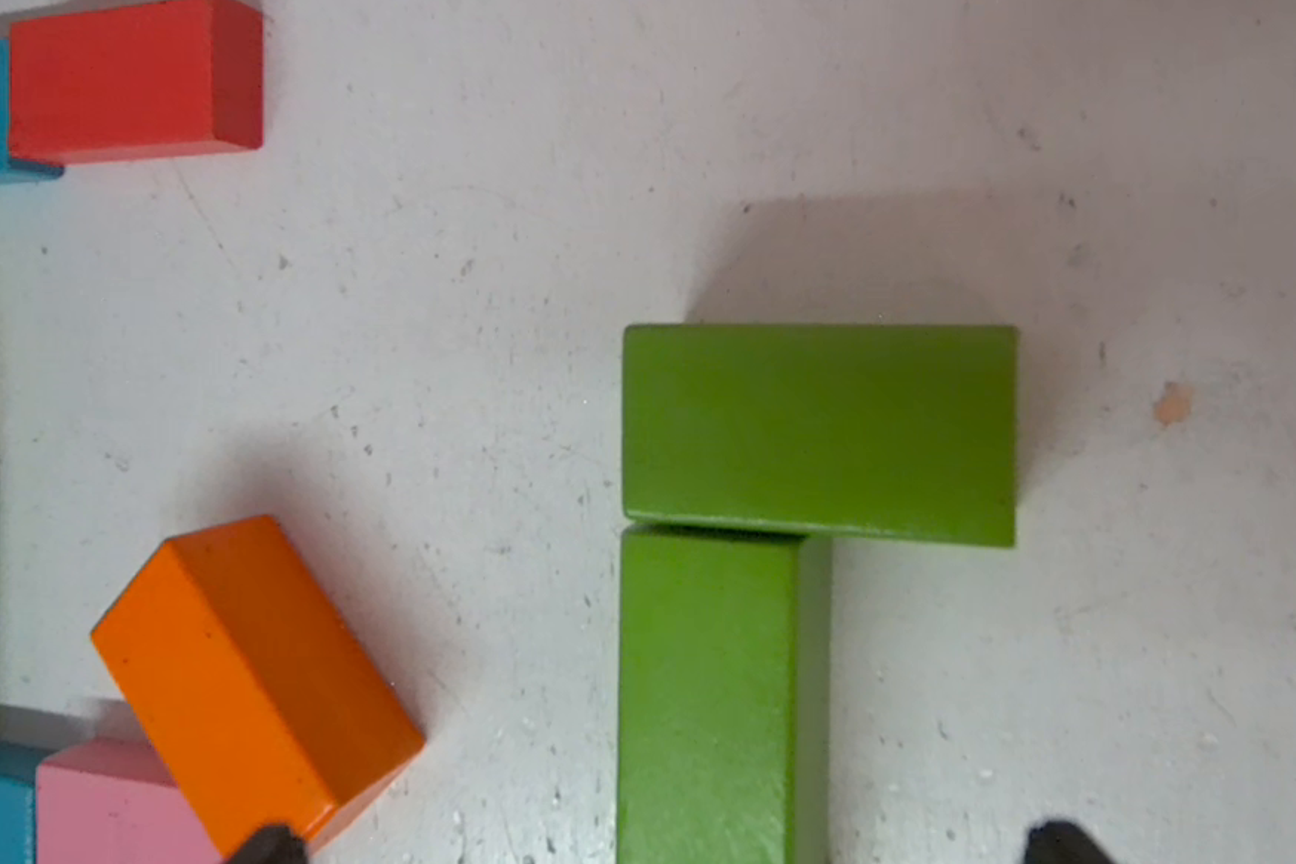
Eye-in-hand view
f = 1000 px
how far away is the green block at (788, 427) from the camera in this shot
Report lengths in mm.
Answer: 152 millimeters
